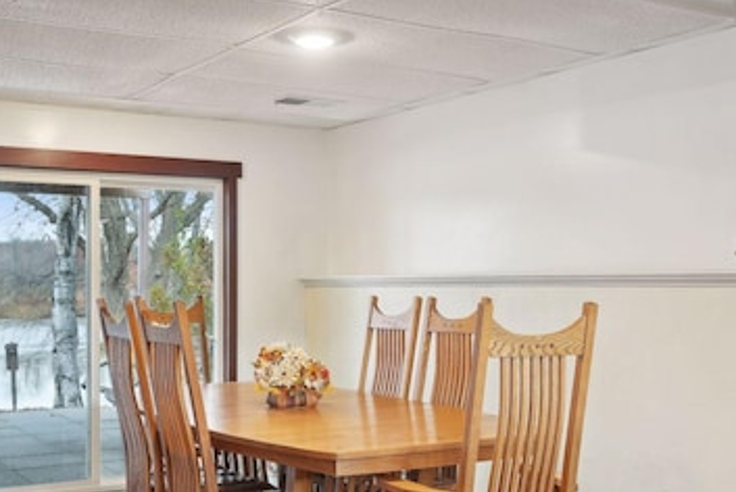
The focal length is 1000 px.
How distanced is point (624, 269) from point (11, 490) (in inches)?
139

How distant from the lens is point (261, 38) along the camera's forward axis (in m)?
4.08

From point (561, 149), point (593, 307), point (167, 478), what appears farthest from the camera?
point (561, 149)

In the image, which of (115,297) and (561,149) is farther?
(115,297)

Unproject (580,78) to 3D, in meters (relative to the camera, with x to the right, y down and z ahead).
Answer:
(0.98, -0.77, 4.73)

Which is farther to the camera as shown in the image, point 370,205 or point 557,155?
point 370,205

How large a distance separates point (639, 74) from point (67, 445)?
3.74 meters

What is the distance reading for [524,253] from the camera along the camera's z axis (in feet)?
16.5

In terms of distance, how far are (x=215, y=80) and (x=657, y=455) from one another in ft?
8.79

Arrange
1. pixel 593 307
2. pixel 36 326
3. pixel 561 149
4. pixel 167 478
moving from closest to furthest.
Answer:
pixel 593 307, pixel 167 478, pixel 561 149, pixel 36 326

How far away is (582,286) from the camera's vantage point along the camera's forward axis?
4.59 m

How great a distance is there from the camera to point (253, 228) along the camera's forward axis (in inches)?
249

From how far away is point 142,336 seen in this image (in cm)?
379

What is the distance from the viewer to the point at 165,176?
6.01 metres

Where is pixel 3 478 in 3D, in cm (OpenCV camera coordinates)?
(-206, 131, 553)

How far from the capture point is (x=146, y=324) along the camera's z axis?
3.86 metres

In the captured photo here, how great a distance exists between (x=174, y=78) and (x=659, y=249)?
7.86ft

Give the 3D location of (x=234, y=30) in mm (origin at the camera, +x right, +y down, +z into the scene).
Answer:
(-521, -837, 3928)

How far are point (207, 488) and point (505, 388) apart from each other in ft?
3.99

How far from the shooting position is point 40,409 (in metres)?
5.68

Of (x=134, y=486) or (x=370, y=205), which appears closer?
(x=134, y=486)

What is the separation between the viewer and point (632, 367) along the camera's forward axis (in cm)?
435

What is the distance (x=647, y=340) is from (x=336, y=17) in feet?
6.15
